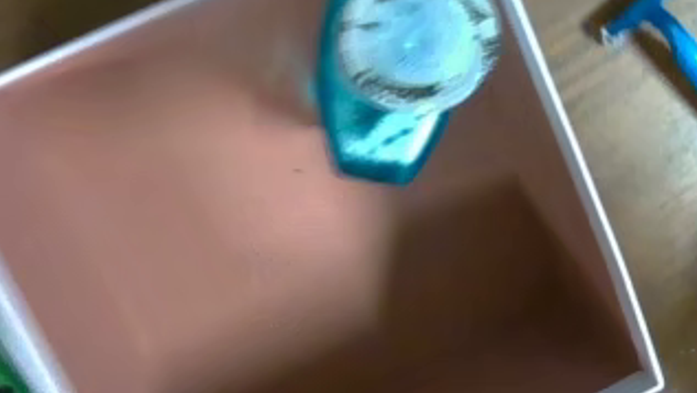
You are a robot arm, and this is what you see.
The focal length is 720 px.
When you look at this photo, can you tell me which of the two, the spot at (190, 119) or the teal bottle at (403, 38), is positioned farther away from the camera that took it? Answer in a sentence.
The spot at (190, 119) sits farther back.

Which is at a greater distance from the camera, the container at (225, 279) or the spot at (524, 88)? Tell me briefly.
Farther: the container at (225, 279)

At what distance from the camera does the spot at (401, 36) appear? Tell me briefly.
Roughly 14.0 cm from the viewpoint.

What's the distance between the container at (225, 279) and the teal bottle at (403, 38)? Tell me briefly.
Best guess: 21.1 cm.

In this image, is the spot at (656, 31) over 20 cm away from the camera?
yes

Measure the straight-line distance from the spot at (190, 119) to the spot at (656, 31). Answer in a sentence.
It comes to 21.6 cm.

